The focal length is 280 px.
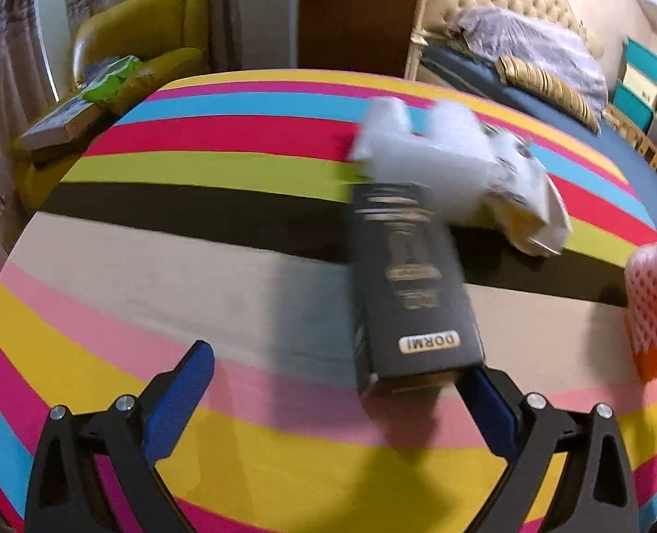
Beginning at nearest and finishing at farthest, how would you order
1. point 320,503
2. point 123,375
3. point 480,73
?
1. point 320,503
2. point 123,375
3. point 480,73

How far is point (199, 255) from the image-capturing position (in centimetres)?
14.2

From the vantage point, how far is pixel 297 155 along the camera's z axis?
0.194 m

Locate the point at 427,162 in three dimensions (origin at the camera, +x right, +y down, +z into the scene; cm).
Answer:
(4.8, -5.0, 12.4)

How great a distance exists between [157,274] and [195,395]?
0.255 feet

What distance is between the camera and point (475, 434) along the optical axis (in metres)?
0.094

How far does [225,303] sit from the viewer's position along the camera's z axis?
5.01 inches

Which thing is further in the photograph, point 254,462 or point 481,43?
point 481,43

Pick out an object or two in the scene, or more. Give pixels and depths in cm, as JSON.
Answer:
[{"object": "rough white foam block", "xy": [417, 155], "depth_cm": 12.3}, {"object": "matt black cardboard box", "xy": [408, 283], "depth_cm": 9.5}]

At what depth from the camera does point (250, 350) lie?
11.5cm

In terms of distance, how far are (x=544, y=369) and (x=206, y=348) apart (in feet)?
0.536

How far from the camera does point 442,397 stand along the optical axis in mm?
105

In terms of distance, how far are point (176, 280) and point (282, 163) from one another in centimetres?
10.8

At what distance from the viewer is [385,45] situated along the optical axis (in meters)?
0.501

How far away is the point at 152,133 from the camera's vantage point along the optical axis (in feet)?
0.746

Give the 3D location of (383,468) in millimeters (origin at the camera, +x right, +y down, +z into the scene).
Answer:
(21, 80, 88)

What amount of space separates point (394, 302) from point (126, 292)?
13.8 cm

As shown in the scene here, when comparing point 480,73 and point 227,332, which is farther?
point 480,73
